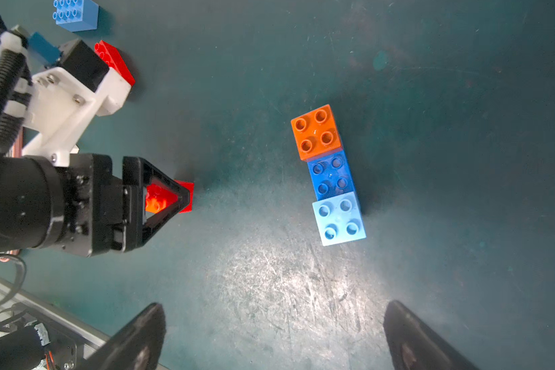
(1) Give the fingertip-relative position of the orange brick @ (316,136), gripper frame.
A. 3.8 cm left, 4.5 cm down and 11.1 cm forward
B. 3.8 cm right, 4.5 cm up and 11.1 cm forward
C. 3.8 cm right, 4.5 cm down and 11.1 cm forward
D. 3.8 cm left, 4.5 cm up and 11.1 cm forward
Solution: B
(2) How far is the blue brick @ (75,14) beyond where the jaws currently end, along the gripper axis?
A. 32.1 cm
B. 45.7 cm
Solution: A
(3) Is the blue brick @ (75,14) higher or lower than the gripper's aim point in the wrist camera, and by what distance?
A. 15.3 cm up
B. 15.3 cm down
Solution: A
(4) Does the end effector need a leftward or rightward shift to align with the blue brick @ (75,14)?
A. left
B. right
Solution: A
